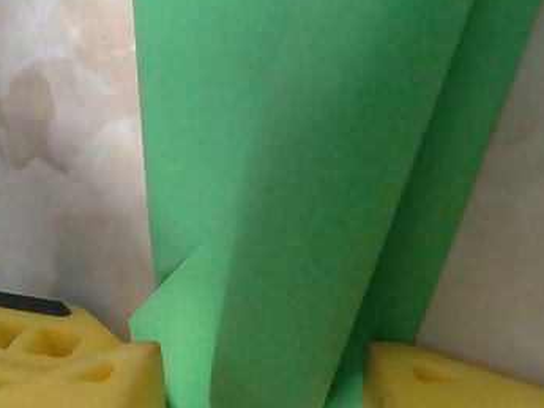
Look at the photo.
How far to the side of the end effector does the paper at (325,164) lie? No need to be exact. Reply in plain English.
Maybe 7 mm to the right.
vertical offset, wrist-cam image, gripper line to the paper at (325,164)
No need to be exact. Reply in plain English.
Around 37 mm up, I think.
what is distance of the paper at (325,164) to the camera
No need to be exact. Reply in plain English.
Its depth is about 74 mm.
